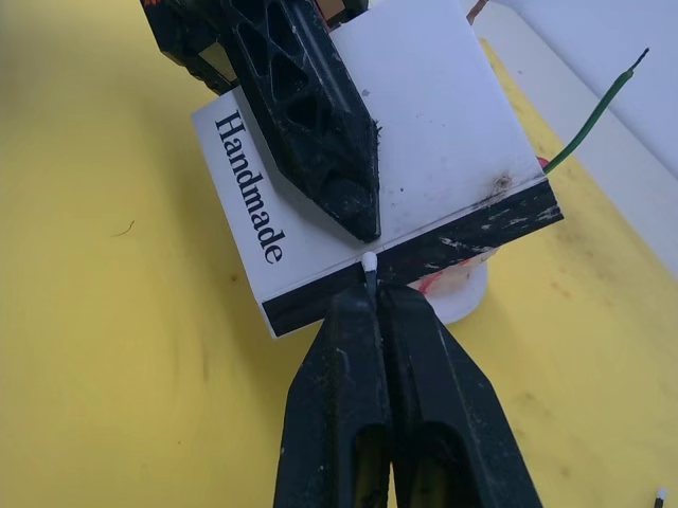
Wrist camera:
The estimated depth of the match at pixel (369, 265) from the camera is 4.4 in.
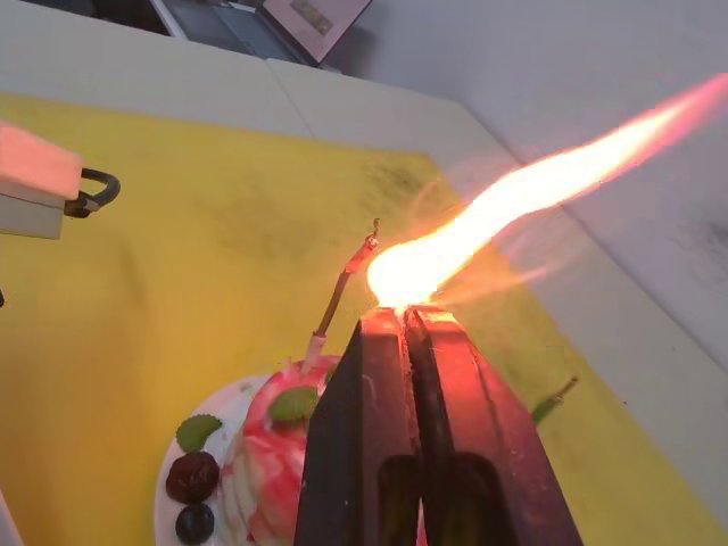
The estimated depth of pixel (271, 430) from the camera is 6.1 in.
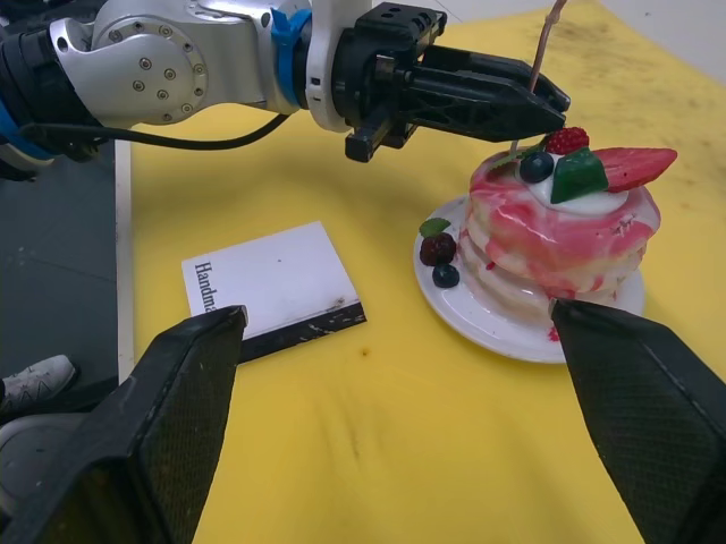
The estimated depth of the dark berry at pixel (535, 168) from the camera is 7.6 in.
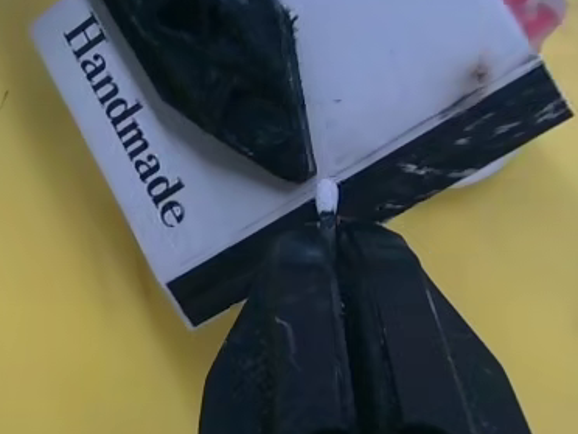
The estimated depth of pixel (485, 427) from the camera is 2.5 in.
